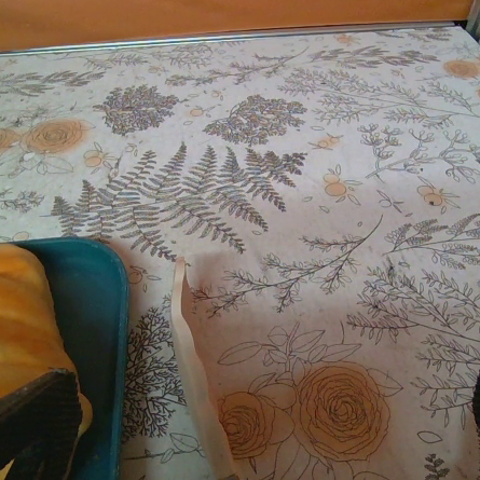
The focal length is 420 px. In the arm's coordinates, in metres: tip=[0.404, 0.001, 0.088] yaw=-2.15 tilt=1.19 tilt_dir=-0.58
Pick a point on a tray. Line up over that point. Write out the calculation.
Tray: at (87, 278)
Where the gripper would land: (277, 474)
Offset right in the picture ≈ -0.091 m
Offset up in the picture ≈ 0.085 m
Picture right, in the arm's axes = (cos(yaw), sin(yaw)) = (cos(-2.15), sin(-2.15)) = (-0.547, -0.837)
Picture up, in the arm's axes = (-sin(yaw), cos(yaw)) = (0.837, -0.547)
Move = offset right * picture right + offset up * picture up = -0.091 * (-0.547, -0.837) + 0.085 * (0.837, -0.547) = (0.121, 0.030) m
Goal = tip + move = (0.404, 0.001) + (0.121, 0.030) = (0.525, 0.031) m
Distance to move = sqrt(0.121^2 + 0.030^2) = 0.125 m
Lined up before moving (within 0.02 m)? 0.125 >= 0.02, so no
